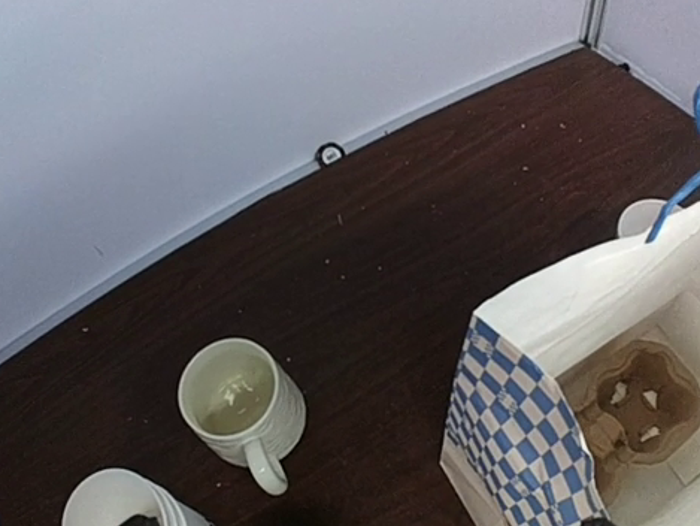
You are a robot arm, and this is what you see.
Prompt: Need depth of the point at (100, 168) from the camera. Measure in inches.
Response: 20.1 inches

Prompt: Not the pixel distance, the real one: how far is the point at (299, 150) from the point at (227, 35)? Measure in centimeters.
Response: 20.3 centimeters

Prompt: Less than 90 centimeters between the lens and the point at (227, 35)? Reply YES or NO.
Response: YES

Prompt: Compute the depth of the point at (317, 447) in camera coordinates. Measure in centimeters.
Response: 44.4 centimeters

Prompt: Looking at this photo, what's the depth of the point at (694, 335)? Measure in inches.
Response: 16.1 inches

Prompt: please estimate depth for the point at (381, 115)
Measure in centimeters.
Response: 69.6 centimeters

